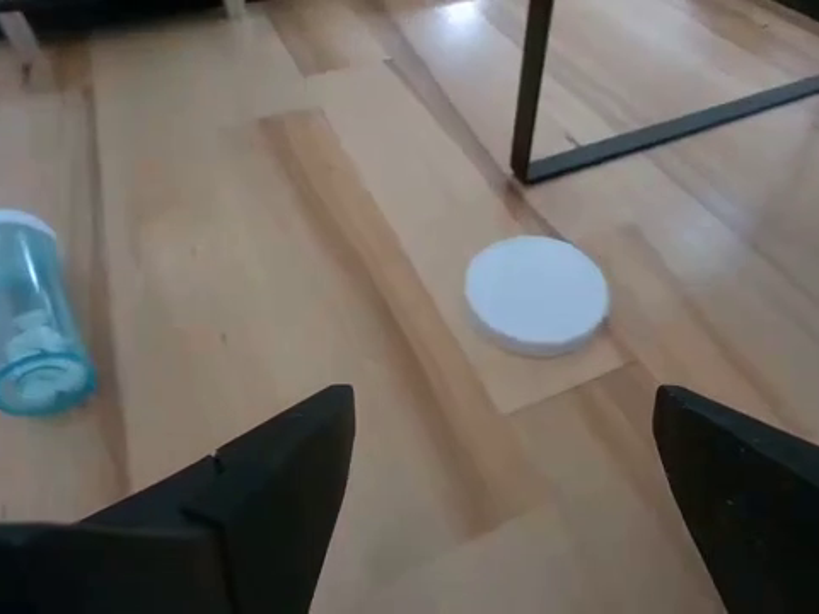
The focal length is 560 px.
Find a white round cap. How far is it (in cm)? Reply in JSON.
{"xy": [536, 282], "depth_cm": 17.7}
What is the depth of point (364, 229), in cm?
19.8
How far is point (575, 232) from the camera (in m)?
0.200
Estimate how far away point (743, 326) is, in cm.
17.3
